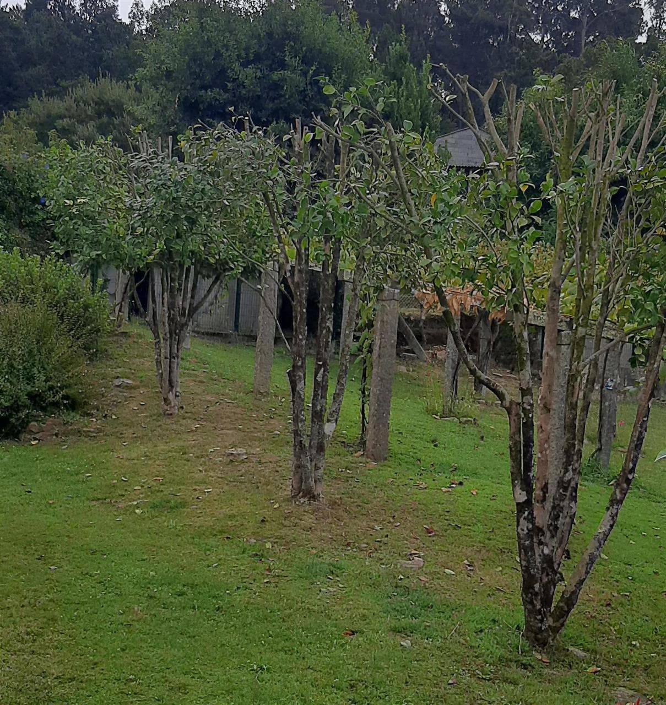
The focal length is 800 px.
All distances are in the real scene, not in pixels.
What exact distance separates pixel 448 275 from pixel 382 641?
175 centimetres

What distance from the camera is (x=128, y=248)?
763 centimetres

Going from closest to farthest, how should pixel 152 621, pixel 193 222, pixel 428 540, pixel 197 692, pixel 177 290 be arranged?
pixel 197 692 → pixel 152 621 → pixel 428 540 → pixel 193 222 → pixel 177 290

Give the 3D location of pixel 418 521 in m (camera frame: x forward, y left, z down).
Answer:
(5.59, -0.60, 1.18)

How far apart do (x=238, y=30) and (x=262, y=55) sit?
2.90 feet

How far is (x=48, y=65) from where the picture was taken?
3334cm

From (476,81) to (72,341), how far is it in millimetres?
30093

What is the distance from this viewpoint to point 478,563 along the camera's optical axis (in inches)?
195

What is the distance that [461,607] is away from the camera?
4.24 metres

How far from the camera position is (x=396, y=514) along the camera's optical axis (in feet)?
18.7

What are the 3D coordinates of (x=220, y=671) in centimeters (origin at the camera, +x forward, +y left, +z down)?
(344, 48, 138)

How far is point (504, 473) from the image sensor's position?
7.57 m

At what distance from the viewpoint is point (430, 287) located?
6809 mm

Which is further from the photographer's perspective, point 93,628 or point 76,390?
point 76,390

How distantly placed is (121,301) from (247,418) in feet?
14.5

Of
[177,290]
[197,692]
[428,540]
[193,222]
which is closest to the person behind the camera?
[197,692]

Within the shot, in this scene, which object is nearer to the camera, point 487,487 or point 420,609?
point 420,609

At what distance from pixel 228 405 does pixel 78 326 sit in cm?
257

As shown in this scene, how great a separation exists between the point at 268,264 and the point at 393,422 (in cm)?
228

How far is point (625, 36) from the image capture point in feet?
117

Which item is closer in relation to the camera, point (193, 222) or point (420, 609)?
point (420, 609)

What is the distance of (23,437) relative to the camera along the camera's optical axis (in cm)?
761

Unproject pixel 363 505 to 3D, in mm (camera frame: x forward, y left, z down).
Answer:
(5859, -222, 1126)
